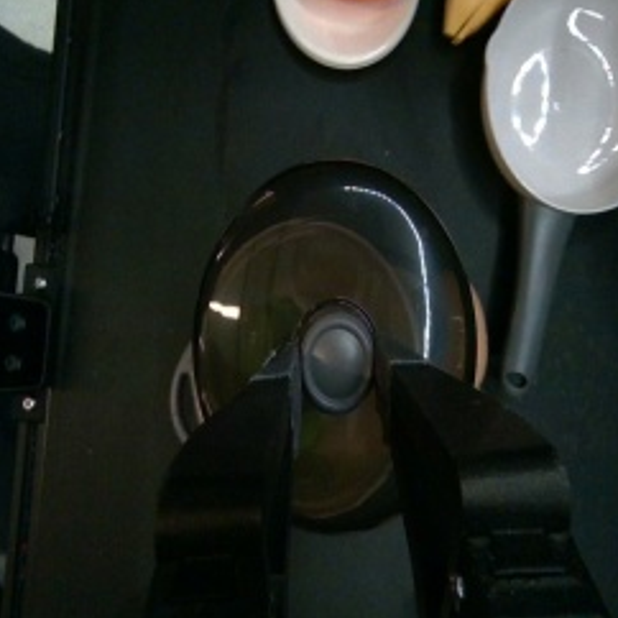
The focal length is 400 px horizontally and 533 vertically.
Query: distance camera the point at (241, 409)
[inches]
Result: approx. 3.8 inches
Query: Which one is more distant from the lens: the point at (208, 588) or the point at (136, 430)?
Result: the point at (136, 430)
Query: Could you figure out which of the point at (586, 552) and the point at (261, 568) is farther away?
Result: the point at (586, 552)
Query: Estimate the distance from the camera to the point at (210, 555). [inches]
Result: approx. 2.8 inches
